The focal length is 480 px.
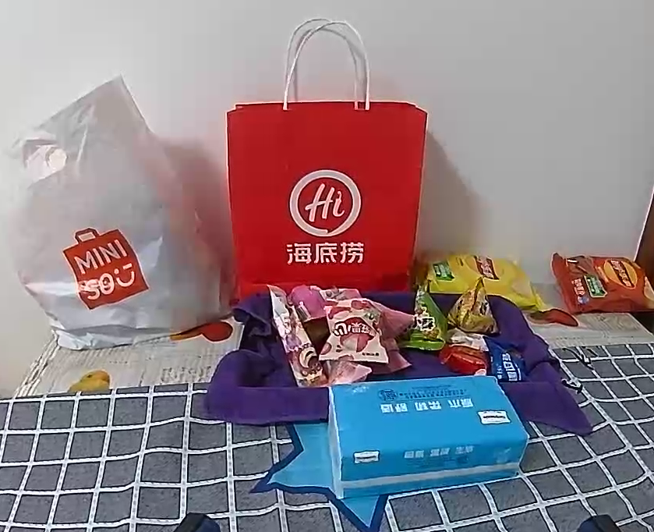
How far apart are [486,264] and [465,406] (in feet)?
1.19

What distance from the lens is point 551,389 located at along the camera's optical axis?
0.43 m

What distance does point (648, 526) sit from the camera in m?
0.29

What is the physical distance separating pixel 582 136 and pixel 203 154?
1.820 feet

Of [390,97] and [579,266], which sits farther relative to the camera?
[579,266]

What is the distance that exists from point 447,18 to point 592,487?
0.59 m

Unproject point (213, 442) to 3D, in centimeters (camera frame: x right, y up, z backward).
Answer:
(-10.8, -15.7, -41.4)

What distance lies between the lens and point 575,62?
1.992ft

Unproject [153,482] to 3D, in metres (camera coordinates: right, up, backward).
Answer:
(-0.155, -0.175, -0.364)

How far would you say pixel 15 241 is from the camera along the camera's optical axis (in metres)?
0.51

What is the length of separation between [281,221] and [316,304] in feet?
0.40

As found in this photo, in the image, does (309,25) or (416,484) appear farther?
(309,25)

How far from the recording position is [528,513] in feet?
1.07

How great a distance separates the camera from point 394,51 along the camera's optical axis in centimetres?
59.7

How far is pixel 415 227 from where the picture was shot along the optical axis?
0.59m

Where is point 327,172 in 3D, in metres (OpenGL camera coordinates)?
(-0.001, 0.111, -0.561)

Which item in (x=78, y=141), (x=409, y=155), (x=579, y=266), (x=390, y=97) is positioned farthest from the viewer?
(x=579, y=266)

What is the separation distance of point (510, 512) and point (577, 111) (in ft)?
1.94

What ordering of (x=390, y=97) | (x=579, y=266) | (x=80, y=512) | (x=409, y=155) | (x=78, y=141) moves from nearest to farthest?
(x=80, y=512) < (x=78, y=141) < (x=409, y=155) < (x=390, y=97) < (x=579, y=266)

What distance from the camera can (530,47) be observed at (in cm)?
59.8

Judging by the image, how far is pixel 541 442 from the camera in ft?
1.32

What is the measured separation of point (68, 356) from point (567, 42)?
806 millimetres

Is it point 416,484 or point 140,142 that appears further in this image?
point 140,142
